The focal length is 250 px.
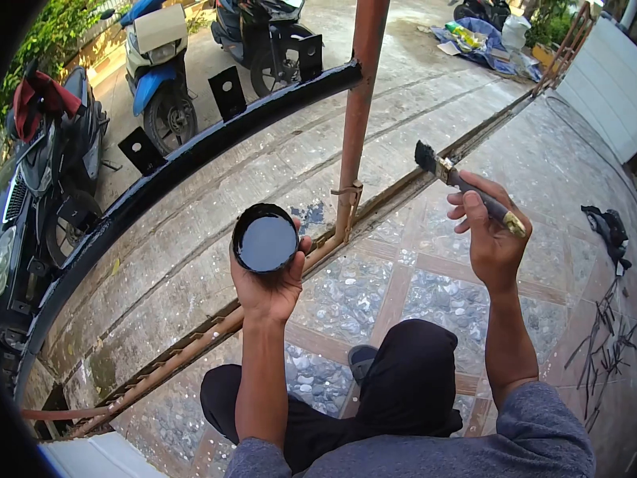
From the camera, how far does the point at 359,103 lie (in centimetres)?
35.1

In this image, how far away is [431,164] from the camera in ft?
0.840

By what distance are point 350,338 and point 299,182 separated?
708mm

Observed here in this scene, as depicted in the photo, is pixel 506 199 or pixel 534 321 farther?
pixel 534 321

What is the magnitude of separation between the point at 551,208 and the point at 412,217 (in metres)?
0.778

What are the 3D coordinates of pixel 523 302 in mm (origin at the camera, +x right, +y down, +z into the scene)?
(739, 245, 642)

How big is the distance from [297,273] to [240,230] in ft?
0.308

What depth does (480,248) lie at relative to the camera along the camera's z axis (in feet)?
0.664

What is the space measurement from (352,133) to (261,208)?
23.2cm

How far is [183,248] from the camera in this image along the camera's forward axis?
102.8 cm

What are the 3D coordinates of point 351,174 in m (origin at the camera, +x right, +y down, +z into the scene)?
(0.074, -0.145, 0.541)

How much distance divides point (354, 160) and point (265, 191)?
685mm

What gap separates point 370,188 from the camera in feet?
3.371

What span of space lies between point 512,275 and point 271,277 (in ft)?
0.978

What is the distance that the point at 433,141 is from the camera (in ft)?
3.708

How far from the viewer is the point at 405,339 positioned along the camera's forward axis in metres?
0.313

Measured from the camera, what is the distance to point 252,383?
28.6 centimetres

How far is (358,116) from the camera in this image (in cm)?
37.8

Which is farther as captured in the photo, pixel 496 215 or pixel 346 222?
pixel 346 222

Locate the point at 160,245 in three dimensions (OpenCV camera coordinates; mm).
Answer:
(-804, 41, 1051)
